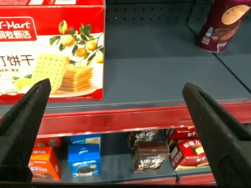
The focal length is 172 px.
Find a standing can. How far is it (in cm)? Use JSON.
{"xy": [221, 23], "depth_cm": 34.1}
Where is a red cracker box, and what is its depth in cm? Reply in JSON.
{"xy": [21, 49], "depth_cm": 19.6}
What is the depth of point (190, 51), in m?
0.381
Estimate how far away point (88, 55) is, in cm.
20.8
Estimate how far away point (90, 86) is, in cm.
24.4
